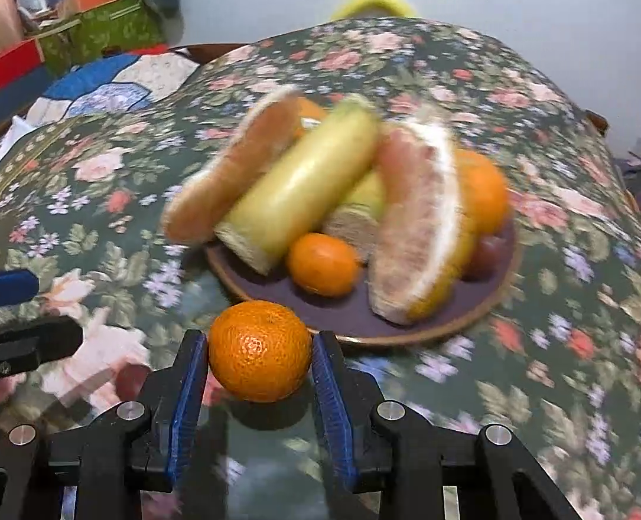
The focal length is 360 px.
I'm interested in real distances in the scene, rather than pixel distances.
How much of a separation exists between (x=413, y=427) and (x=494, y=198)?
5.79 inches

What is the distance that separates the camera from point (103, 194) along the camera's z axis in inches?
8.95

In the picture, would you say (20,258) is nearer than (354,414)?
No

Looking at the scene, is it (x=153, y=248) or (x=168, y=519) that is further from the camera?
(x=153, y=248)

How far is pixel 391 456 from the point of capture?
0.227 feet

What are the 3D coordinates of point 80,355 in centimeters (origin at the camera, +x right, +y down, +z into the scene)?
(-11.8, 4.9, 15.0)

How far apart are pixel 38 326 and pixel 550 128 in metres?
0.508

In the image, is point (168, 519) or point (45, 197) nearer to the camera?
point (168, 519)

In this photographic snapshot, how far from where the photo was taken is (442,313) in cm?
16.5

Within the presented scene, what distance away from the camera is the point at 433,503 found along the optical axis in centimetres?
5.2

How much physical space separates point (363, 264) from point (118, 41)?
155.4cm

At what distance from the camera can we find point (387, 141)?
7.75 inches

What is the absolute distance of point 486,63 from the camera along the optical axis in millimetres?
463

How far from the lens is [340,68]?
46.6cm

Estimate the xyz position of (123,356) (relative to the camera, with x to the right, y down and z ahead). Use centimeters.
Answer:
(-9.5, 4.8, 15.5)

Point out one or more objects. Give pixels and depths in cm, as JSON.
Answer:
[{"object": "small tangerine", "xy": [260, 353], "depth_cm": 10.6}, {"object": "long yellow-green fruit", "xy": [303, 187], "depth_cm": 17.8}, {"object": "dark plate", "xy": [415, 335], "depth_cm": 15.2}]

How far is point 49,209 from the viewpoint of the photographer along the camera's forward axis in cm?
20.7

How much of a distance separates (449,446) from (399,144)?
156 mm
